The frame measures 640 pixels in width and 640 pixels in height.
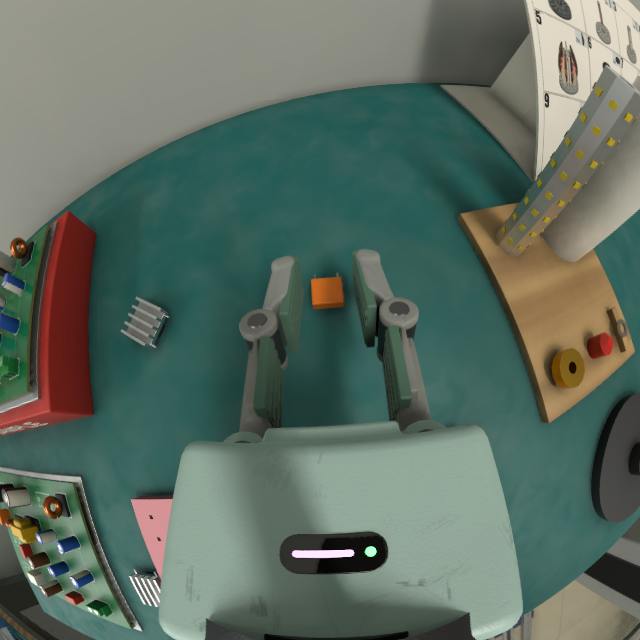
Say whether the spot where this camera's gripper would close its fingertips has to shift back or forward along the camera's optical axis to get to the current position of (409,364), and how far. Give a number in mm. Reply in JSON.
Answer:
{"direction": "back", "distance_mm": 52}

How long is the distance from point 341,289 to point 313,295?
1.8 centimetres

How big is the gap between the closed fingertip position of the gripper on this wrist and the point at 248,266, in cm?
9.0

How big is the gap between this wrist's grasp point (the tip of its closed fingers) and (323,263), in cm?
6.6

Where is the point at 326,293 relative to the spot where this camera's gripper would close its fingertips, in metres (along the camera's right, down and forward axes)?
(0.000, -0.002, 0.043)

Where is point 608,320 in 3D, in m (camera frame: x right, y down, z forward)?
(0.251, 0.000, 0.154)

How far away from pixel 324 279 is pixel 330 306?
0.059 feet

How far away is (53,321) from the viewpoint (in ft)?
0.51

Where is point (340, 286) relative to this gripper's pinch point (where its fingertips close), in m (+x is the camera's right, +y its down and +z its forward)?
(0.009, -0.007, 0.044)

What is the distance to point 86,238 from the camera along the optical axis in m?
0.21

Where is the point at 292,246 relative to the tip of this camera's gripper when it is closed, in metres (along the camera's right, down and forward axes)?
(-0.024, -0.039, 0.067)

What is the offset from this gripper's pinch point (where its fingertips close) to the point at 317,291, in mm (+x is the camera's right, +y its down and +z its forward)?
(-5, -3, 44)

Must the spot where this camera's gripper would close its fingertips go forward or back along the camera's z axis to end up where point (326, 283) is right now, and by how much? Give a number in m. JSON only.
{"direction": "forward", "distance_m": 0.045}

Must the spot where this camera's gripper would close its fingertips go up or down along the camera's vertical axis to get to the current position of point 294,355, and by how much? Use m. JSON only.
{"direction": "down", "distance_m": 0.037}

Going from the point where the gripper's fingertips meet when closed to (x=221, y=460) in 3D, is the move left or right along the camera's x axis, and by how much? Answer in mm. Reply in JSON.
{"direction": "left", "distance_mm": 25}

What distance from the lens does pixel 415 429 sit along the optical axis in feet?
0.22

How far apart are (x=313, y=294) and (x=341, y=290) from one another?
1.8 centimetres

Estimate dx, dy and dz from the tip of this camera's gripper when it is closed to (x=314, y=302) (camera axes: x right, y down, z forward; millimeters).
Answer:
(-7, 4, 42)

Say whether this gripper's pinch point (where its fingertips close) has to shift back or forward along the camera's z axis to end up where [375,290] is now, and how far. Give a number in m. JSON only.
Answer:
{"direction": "back", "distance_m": 0.024}

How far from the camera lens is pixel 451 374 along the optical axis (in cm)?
16.6
